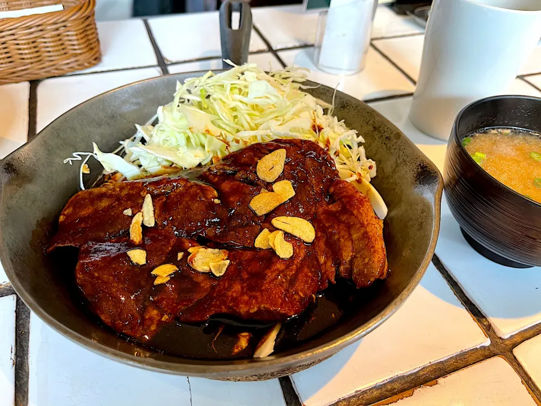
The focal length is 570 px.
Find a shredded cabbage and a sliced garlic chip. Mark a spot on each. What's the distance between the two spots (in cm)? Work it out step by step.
Shredded cabbage: pixel (236, 124), depth ≈ 38.2 cm
Sliced garlic chip: pixel (295, 227), depth ≈ 30.7 cm
Difference in the image plane ≈ 7.5 cm
Depth difference = 38.2 - 30.7 = 7.5 cm
Total distance = sqrt(difference in the image plane^2 + depth difference^2) = sqrt(7.5^2 + 7.5^2) = 10.6 cm
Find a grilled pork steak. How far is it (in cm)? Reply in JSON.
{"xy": [223, 230], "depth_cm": 31.0}
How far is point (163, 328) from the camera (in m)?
0.29
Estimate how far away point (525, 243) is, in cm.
31.9
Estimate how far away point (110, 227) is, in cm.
30.9
